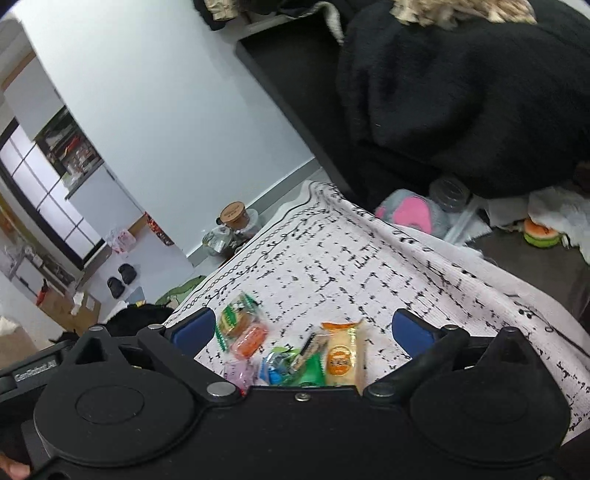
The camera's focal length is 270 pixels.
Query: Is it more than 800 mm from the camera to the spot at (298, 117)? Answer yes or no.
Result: no
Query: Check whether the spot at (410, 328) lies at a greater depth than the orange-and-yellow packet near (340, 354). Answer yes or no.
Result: no
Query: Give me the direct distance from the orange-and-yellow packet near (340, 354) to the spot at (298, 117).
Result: 288 mm
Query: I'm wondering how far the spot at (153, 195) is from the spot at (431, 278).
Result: 1291 mm
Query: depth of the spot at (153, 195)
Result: 1190 mm
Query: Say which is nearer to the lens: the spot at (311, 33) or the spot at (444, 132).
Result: the spot at (444, 132)
